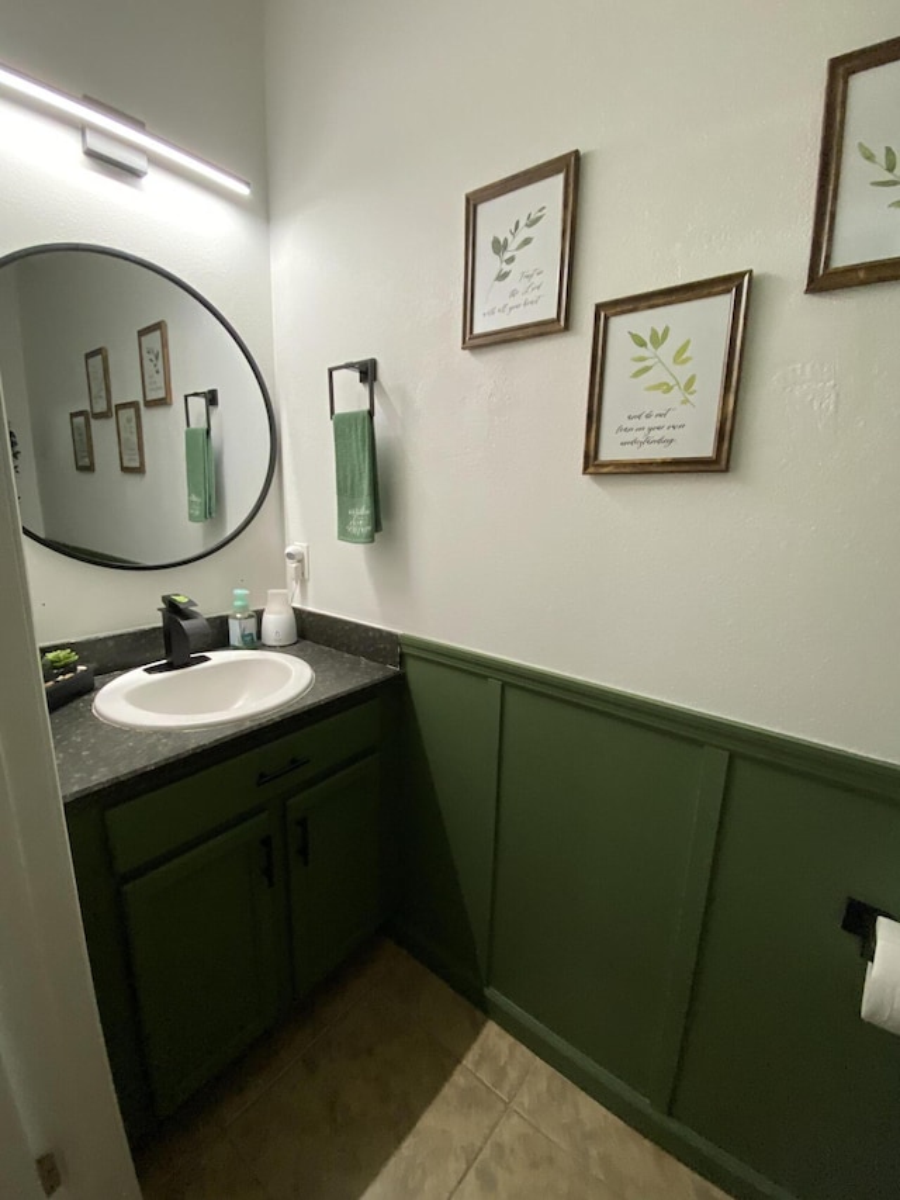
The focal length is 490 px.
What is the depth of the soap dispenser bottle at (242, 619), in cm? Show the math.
Opposite edges: (243, 588), (242, 649)
Actual size ≈ 18.7 cm
Size in the image = sqrt((243 - 242)^2 + (649 - 588)^2) = 61 px
Distance = focal length * actual size / size in the image = 490 * 18.7 / 61 = 150.2 cm
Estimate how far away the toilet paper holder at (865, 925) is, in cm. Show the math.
Opposite edges: (848, 897), (870, 961)
Actual size ≈ 11.0 cm
Size in the image = sqrt((870 - 848)^2 + (961 - 897)^2) = 68 px
Distance = focal length * actual size / size in the image = 490 * 11.0 / 68 = 79.3 cm
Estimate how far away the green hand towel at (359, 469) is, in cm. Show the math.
Opposite edges: (353, 411), (359, 544)
Actual size ≈ 34.7 cm
Size in the image = sqrt((359 - 353)^2 + (544 - 411)^2) = 133 px
Distance = focal length * actual size / size in the image = 490 * 34.7 / 133 = 127.8 cm
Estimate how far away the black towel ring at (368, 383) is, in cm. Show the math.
Opposite edges: (371, 357), (371, 417)
Actual size ≈ 15.2 cm
Size in the image = 417 - 357 = 60 px
Distance = focal length * actual size / size in the image = 490 * 15.2 / 60 = 124.1 cm
